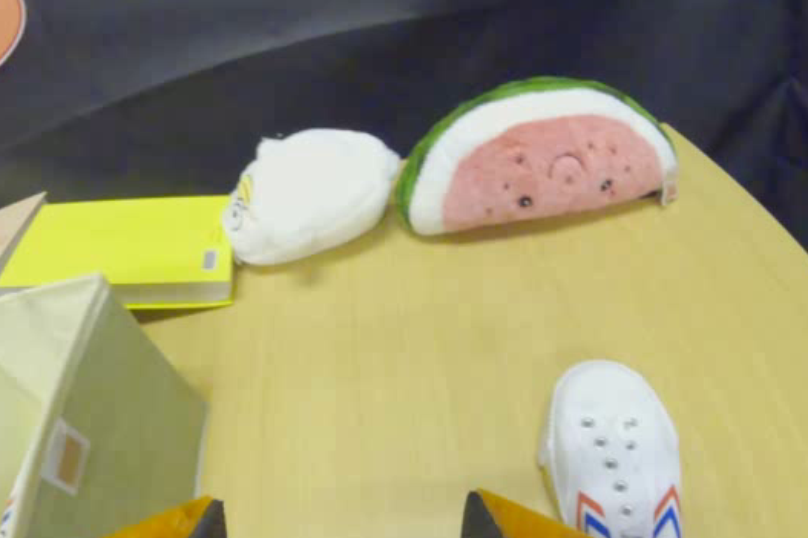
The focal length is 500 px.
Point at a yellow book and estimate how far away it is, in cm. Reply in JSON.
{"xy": [120, 246], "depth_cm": 49.9}
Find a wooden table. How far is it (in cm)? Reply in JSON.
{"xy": [397, 383], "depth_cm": 38.4}
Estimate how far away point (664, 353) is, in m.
0.334
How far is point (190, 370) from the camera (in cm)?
45.0
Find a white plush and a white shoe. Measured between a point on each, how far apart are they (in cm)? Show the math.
White plush: pixel (310, 190), depth ~ 46.0 cm
White shoe: pixel (615, 448), depth ~ 24.4 cm
Offset in the image plane ~ 29.1 cm
Depth offset = 46.0 - 24.4 = 21.6 cm
Total distance = sqrt(offset in the image plane**2 + depth offset**2) = sqrt(29.1**2 + 21.6**2) = 36.2 cm
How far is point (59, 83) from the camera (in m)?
0.572
